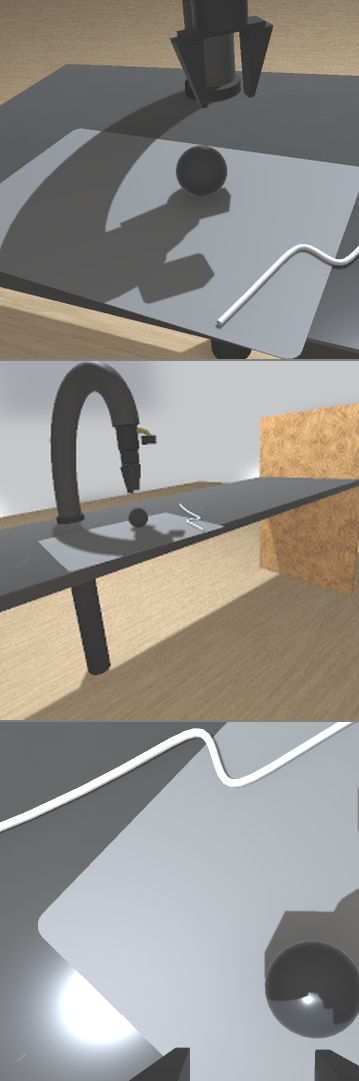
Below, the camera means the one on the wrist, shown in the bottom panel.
In the pointing direction, the distance still to close between the jaws and the ball at (314, 989) is 4.0 cm.
In the tool frame, the up-or-down offset from the tool line to the ball at (314, 989) is 2.2 cm up.
Laterally, the ball at (314, 989) lies away from the gripper tips by 3.5 cm to the right.
